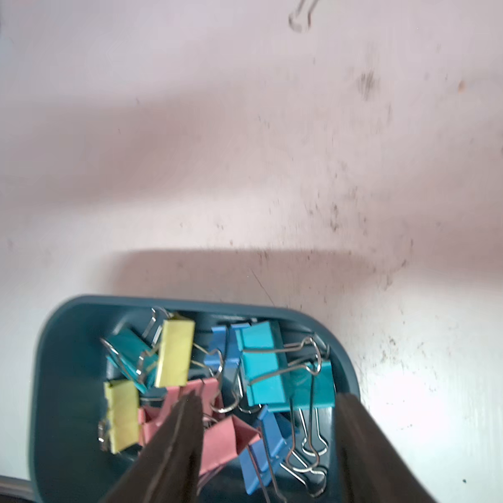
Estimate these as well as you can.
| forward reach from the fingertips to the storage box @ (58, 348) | 11.7 cm |
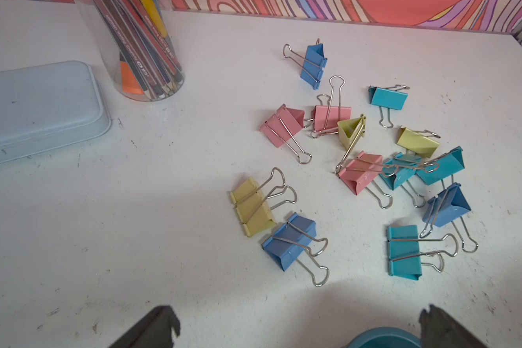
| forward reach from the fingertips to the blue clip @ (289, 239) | 14.8 cm |
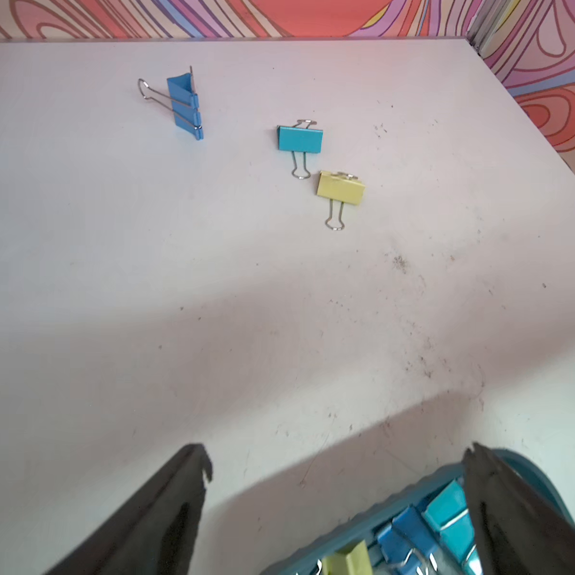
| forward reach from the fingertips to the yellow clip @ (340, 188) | 30.0 cm |
